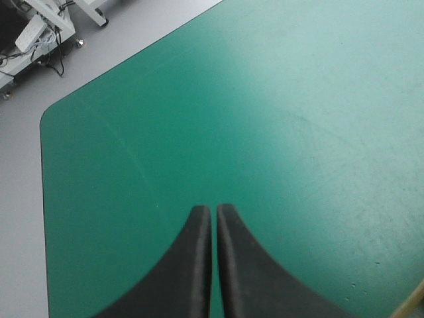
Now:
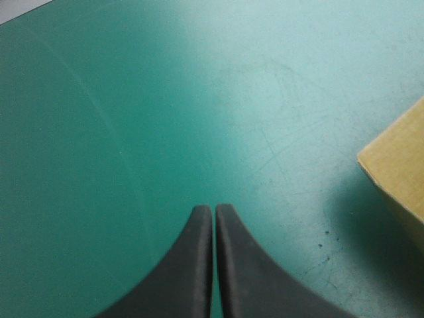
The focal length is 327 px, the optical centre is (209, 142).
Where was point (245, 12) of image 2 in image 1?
[263, 70]
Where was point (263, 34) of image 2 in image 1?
[280, 88]
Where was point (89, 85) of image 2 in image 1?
[130, 146]
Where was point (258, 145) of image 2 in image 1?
[279, 196]
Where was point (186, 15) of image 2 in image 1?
[210, 77]
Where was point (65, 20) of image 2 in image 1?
[111, 91]
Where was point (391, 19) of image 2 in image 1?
[406, 64]
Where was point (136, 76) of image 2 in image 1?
[169, 136]
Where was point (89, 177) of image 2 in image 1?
[130, 230]
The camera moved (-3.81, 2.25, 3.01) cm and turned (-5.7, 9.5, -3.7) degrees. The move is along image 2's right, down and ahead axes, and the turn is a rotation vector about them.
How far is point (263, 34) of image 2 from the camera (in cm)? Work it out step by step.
Match in image 1: (280, 88)
Lens distortion: small
Corrected for the turn = (280, 88) rotated by (5.7, -9.5, 3.7) degrees = (230, 58)
Shift in x = 230 − 263 = -33 px
Pixels from centre = 230 − 209 = 21 px
Depth = (focal length × move right − pixels from centre × move ahead) / shift = (327 × (-3.81) − 21 × 3.01) / (-33) = (-1245.87 − 63.21) / (-33) = -1309.08 / (-33) = 39.7 cm
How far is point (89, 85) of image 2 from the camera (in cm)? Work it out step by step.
Match in image 1: (130, 146)
Lens distortion: small
Corrected for the turn = (130, 146) rotated by (5.7, -9.5, 3.7) degrees = (70, 105)
Shift in y = 105 − 85 = 20 px
Pixels from centre = 105 − 142 = -37 px
Depth = (focal length × move down − pixels from centre × move ahead) / shift = (327 × 2.25 − (-37) × 3.01) / 20 = (735.75 − (-111.37)) / 20 = 847.12 / 20 = 42.4 cm
